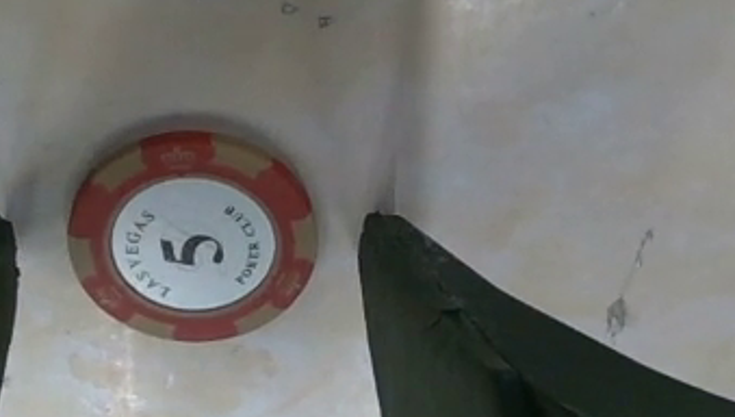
The camera is separated from the surface at (417, 344) by 11.5 centimeters.
In this image, the depth of the surface at (189, 59) is roughly 13.4 centimeters.
In the real scene, the surface at (417, 344) and the surface at (172, 74) are separated by 5.3 centimeters, point to point.
